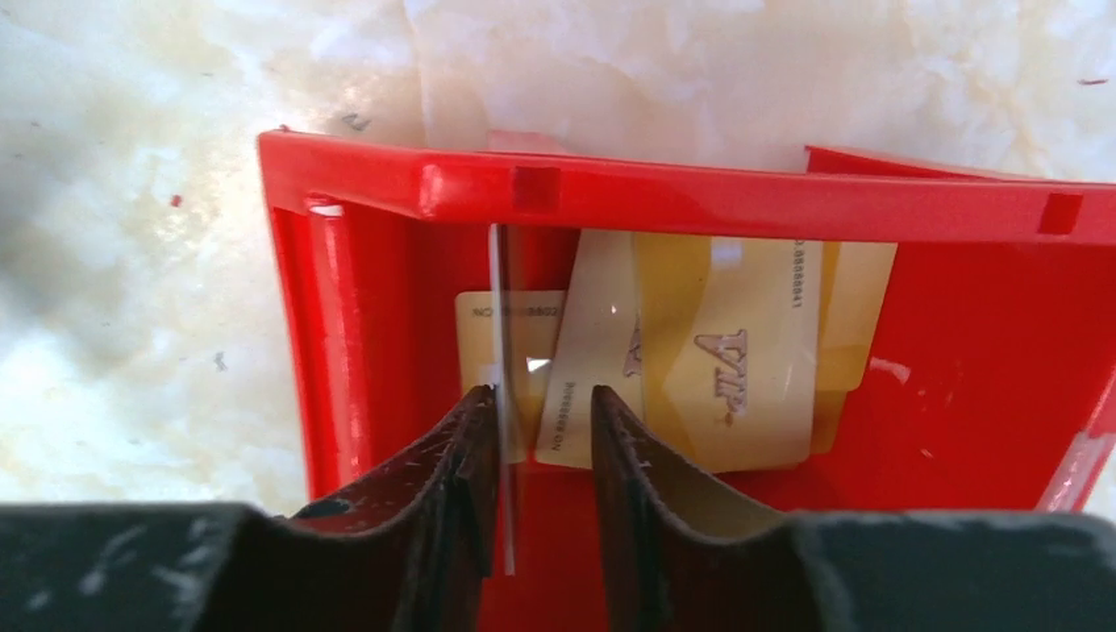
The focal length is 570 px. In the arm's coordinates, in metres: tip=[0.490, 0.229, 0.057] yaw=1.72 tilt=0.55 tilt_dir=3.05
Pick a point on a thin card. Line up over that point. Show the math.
Thin card: at (502, 304)
Going straight down, the gripper lands at: (533, 362)
Offset right in the picture ≈ -0.008 m
Offset up in the picture ≈ 0.017 m
Picture right, in the arm's axes = (cos(yaw), sin(yaw)) = (cos(1.72), sin(1.72)) = (-0.149, 0.989)
Picture up, in the arm's axes = (-sin(yaw), cos(yaw)) = (-0.989, -0.149)
Move = offset right * picture right + offset up * picture up = -0.008 * (-0.149, 0.989) + 0.017 * (-0.989, -0.149) = (-0.016, -0.010) m
Goal = tip + move = (0.490, 0.229) + (-0.016, -0.010) = (0.474, 0.219) m
Length of the move = sqrt((-0.016)^2 + (-0.010)^2) = 0.019 m
Lined up before moving (within 0.02 m)? 0.019 < 0.02, so yes
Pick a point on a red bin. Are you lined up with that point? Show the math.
Red bin: at (658, 191)
Going straight down, the gripper lands at: (533, 362)
Offset right in the picture ≈ 0.011 m
Offset up in the picture ≈ 0.059 m
Picture right, in the arm's axes = (cos(yaw), sin(yaw)) = (cos(1.72), sin(1.72)) = (-0.149, 0.989)
Picture up, in the arm's axes = (-sin(yaw), cos(yaw)) = (-0.989, -0.149)
Move = offset right * picture right + offset up * picture up = 0.011 * (-0.149, 0.989) + 0.059 * (-0.989, -0.149) = (-0.060, 0.002) m
Goal = tip + move = (0.490, 0.229) + (-0.060, 0.002) = (0.430, 0.231) m
Length of the move = sqrt((-0.060)^2 + 0.002^2) = 0.060 m
Lined up (within 0.02 m)? 0.060 >= 0.02, so no
